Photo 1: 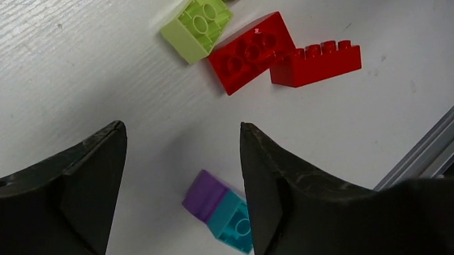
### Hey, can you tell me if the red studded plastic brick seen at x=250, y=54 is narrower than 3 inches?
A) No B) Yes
B

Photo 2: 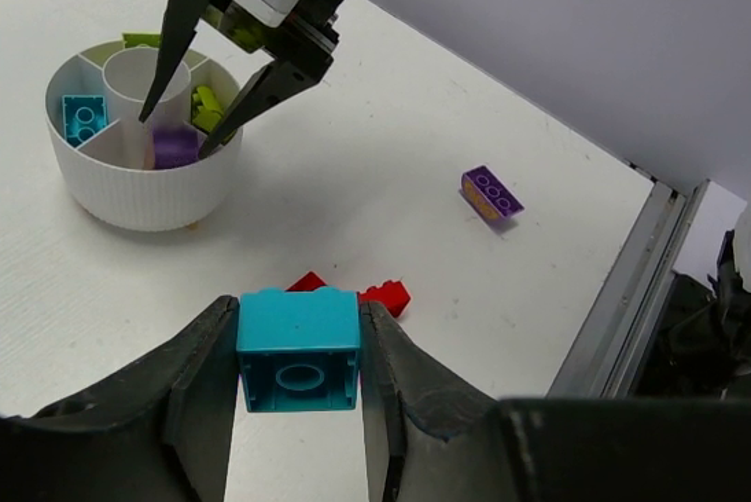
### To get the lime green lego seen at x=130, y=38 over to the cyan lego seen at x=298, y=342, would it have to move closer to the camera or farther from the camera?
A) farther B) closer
B

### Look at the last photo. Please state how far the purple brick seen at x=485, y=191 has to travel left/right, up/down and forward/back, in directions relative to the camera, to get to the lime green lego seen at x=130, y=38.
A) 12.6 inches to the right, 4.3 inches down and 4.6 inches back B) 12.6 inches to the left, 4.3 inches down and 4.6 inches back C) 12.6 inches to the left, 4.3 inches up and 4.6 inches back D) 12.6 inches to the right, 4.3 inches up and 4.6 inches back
C

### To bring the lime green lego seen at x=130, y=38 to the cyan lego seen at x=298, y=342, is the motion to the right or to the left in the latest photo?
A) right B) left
A

